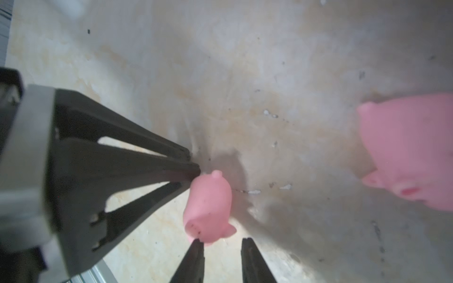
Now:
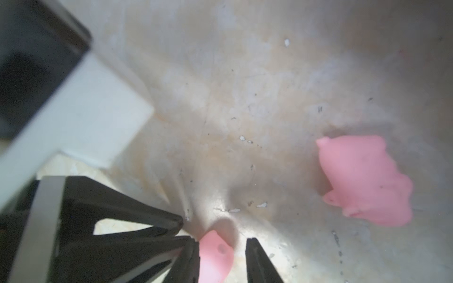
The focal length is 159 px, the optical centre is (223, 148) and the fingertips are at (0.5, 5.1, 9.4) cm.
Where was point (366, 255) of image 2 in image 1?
[417, 254]
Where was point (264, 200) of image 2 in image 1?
[288, 181]
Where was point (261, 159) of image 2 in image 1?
[287, 134]
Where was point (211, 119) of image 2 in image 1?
[233, 93]
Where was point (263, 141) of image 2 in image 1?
[290, 114]
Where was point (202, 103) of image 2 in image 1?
[224, 76]
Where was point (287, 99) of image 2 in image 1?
[320, 65]
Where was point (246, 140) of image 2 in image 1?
[271, 115]
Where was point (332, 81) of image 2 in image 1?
[377, 41]
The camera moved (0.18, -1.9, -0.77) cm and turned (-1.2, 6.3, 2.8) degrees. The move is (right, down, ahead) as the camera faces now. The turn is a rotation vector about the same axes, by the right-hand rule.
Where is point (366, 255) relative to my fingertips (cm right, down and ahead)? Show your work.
Same point in image 1: (417, 254)
Lens distortion: small
Corrected for the turn = (417, 254) rotated by (1.2, -6.3, -2.8) degrees = (381, 230)
Disparity in y = 230 − 255 = -25 px
Pixels from centre = 230 − 148 = 82 px
Depth = (focal length × move down − pixels from centre × move ahead) / disparity = (159 × (-1.9) − 82 × (-0.77)) / (-25) = (-302.1 − (-63.14)) / (-25) = -238.96 / (-25) = 9.6 cm
Right of the camera ≈ 8.7 cm
Down from the camera ≈ 6.0 cm
From the fingertips = (right, down, depth) − fingertips = (8.7, 6.0, 9.6) − (0.5, 5.1, 9.4) = (8.2, 0.9, 0.2) cm
Between the fingers? no
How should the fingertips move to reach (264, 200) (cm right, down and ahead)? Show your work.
Same point in image 1: (288, 181)
Lens distortion: small
Corrected for the turn = (288, 181) rotated by (1.2, -6.3, -2.8) degrees = (270, 174)
Disparity in y = 174 − 200 = -26 px
Pixels from centre = 174 − 148 = 26 px
Depth = (focal length × move down − pixels from centre × move ahead) / disparity = (159 × (-1.9) − 26 × (-0.77)) / (-26) = (-302.1 − (-20.02)) / (-26) = -282.08 / (-26) = 10.8 cm
Right of the camera ≈ 2.8 cm
Down from the camera ≈ 3.3 cm
From the fingertips = (right, down, depth) − fingertips = (2.8, 3.3, 10.8) − (0.5, 5.1, 9.4) = (2.3, -1.8, 1.4) cm
Between the fingers? no
